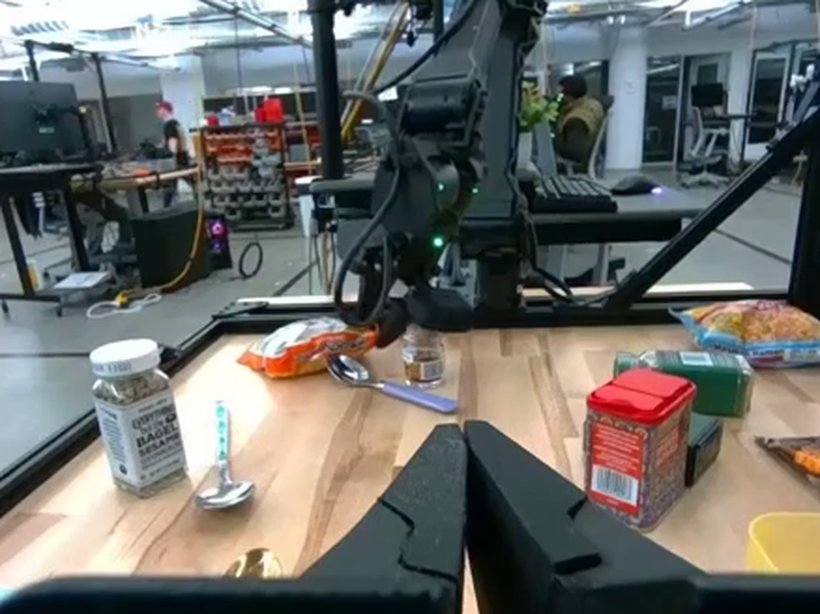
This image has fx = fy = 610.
Operator: To centre the lid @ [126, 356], which direction would be productive to pan, right or left?
Robot: left
Operator: For the lid to come early in a sideways sweep across the picture, which side should the sweep start on, left or right?
Robot: left
